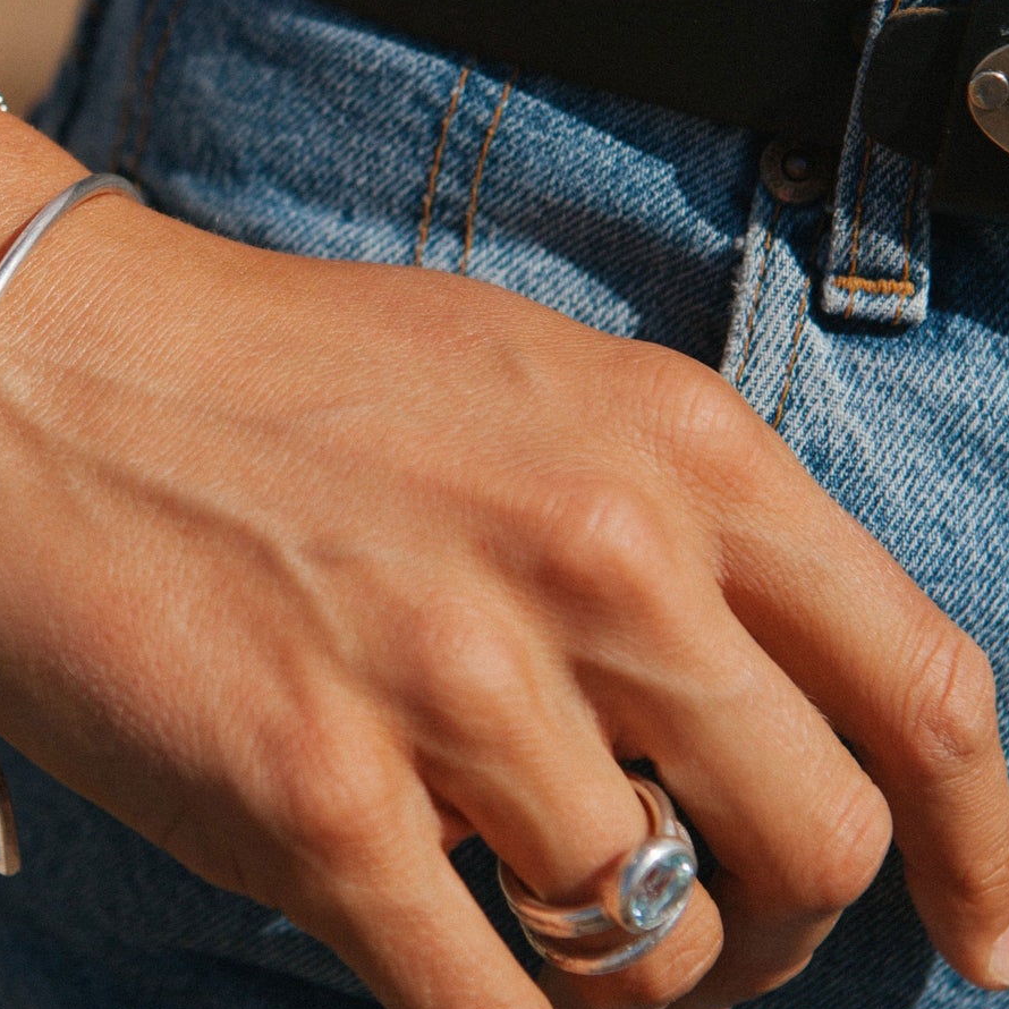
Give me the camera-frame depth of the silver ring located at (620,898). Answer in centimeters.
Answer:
Looks like 30.4 centimeters.
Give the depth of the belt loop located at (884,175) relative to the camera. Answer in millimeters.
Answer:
Looks like 330 millimeters.
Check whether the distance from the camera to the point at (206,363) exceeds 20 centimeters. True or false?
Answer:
true
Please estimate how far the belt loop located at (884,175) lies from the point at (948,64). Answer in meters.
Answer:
Around 0.017 meters, point to point.
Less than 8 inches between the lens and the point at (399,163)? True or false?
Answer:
false
